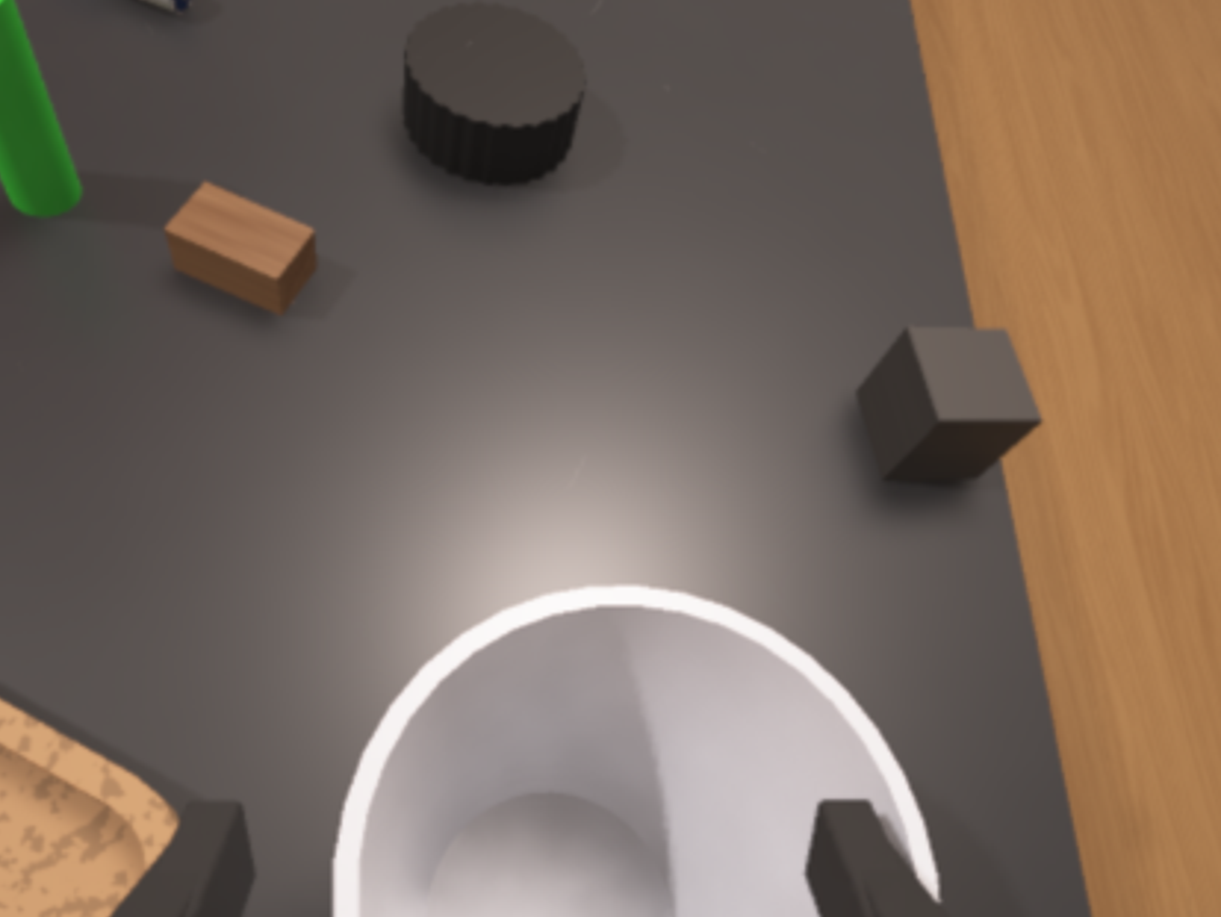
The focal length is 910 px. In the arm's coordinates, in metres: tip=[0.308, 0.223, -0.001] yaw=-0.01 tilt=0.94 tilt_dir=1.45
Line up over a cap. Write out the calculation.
Cap: pixel (491, 92)
Going straight down, the gripper lands at: (481, 891)
Gap right in the image ≈ -0.005 m
Gap up in the image ≈ 0.231 m
Image right, in the arm's axes = (cos(yaw), sin(yaw)) = (cos(-0.01), sin(-0.01)) = (1.000, -0.010)
Image up, in the arm's axes = (-sin(yaw), cos(yaw)) = (0.010, 1.000)
Move = gap right × image right + gap up × image up = -0.005 × (1.000, -0.010) + 0.231 × (0.010, 1.000) = (-0.003, 0.231) m
Target = tip + move = (0.308, 0.223) + (-0.003, 0.231) = (0.305, 0.454) m
Distance to move = √((-0.003)² + 0.231²) = 0.231 m
Lined up to begin with (within 0.02 m)? 0.231 ≥ 0.02, so no
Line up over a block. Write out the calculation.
Block: pixel (945, 405)
Going straight down, the gripper lands at: (481, 891)
Gap right in the image ≈ 0.119 m
Gap up in the image ≈ 0.122 m
Image right, in the arm's axes = (cos(yaw), sin(yaw)) = (cos(-0.01), sin(-0.01)) = (1.000, -0.010)
Image up, in the arm's axes = (-sin(yaw), cos(yaw)) = (0.010, 1.000)
Move = gap right × image right + gap up × image up = 0.119 × (1.000, -0.010) + 0.122 × (0.010, 1.000) = (0.120, 0.121) m
Target = tip + move = (0.308, 0.223) + (0.120, 0.121) = (0.428, 0.344) m
Distance to move = √(0.120² + 0.121²) = 0.170 m
Lined up to begin with (within 0.02 m)? 0.170 ≥ 0.02, so no
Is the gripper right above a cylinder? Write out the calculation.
Cylinder: pixel (7, 98)
Going straight down, the gripper lands at: (481, 891)
Gap right in the image ≈ -0.127 m
Gap up in the image ≈ 0.183 m
Image right, in the arm's axes = (cos(yaw), sin(yaw)) = (cos(-0.01), sin(-0.01)) = (1.000, -0.010)
Image up, in the arm's axes = (-sin(yaw), cos(yaw)) = (0.010, 1.000)
Move = gap right × image right + gap up × image up = -0.127 × (1.000, -0.010) + 0.183 × (0.010, 1.000) = (-0.125, 0.184) m
Target = tip + move = (0.308, 0.223) + (-0.125, 0.184) = (0.183, 0.407) m
Distance to move = √((-0.125)² + 0.184²) = 0.222 m
Lined up (within 0.02 m)? 0.222 ≥ 0.02, so no
